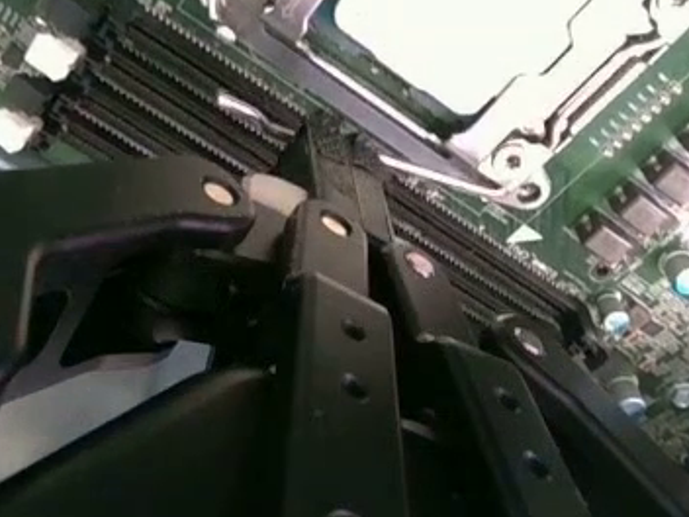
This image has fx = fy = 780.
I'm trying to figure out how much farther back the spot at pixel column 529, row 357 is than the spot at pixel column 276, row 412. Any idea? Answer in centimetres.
Roughly 3.7 cm.
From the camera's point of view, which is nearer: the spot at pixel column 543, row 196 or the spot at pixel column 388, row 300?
Pretty sure it's the spot at pixel column 388, row 300.
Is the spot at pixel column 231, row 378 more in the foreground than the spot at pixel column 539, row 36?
Yes
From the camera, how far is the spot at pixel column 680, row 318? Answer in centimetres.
21.2 cm or so.
